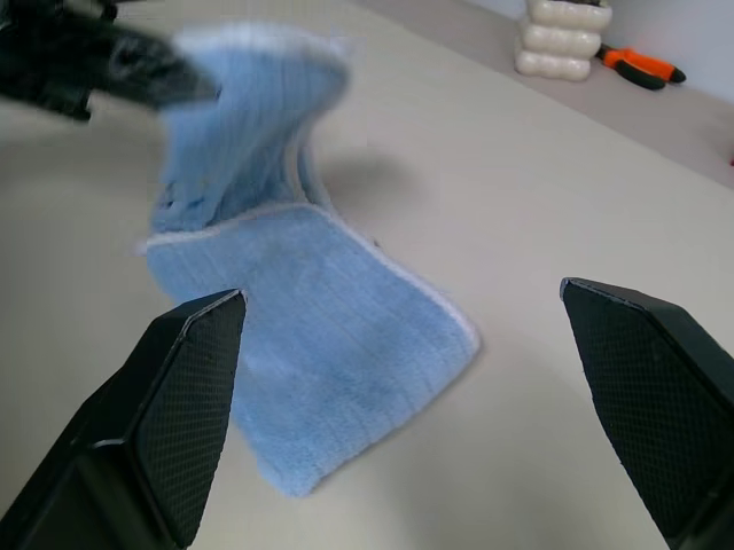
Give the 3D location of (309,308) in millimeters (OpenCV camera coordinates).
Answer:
(-28, 18, 243)

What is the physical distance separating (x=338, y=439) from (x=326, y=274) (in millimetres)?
96

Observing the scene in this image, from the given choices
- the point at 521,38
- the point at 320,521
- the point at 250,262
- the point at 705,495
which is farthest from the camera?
the point at 521,38

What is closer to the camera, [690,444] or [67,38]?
[690,444]

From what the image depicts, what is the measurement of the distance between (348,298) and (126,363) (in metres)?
0.185

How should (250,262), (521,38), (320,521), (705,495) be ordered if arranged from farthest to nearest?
(521,38), (250,262), (320,521), (705,495)

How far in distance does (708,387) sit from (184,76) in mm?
204

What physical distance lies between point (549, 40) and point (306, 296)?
0.445 m

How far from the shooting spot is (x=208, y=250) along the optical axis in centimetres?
27.1

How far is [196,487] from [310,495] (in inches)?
4.94

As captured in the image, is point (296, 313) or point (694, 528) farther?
point (296, 313)

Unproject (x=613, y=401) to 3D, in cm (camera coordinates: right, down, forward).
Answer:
(4.6, 2.3, 8.3)

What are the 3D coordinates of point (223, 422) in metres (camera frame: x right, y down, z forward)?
(-0.026, 0.028, 0.085)

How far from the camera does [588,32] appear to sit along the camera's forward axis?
0.503 metres

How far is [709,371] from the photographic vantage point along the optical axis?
0.062m

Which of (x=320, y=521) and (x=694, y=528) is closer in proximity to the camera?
(x=694, y=528)

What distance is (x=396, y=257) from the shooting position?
0.284 m

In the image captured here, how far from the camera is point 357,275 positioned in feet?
0.856

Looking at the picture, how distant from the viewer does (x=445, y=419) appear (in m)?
0.207

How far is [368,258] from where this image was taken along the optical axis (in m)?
0.273

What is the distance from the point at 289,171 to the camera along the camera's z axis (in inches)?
12.01

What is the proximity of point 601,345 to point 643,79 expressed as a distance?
22.59 inches

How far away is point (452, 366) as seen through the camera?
227 mm
